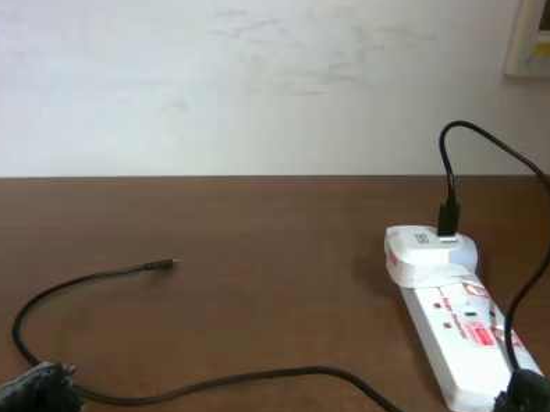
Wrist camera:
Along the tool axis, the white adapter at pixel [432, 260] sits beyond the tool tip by 24.3 cm.
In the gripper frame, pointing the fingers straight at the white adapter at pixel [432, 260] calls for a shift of 11.0 cm right and 10.5 cm down.
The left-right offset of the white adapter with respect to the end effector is 11.0 cm right.
